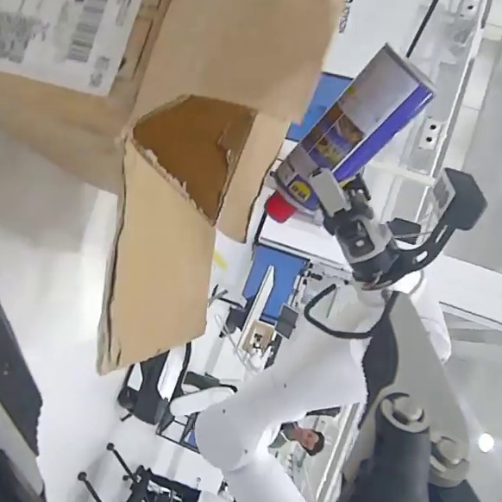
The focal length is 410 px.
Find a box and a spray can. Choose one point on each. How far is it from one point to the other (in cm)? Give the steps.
Box: at (147, 28), depth ≈ 20.7 cm
Spray can: at (389, 90), depth ≈ 34.9 cm
Gap in the image plane ≈ 19.5 cm
Depth gap = 34.9 − 20.7 = 14.2 cm
Distance = √(gap in the image plane² + depth gap²) = √(19.5² + 14.2²) = 24.1 cm
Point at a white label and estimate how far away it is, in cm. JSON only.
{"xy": [44, 5], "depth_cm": 21.9}
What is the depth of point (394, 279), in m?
0.448
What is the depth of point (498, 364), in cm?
531.7
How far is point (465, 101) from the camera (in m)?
5.730
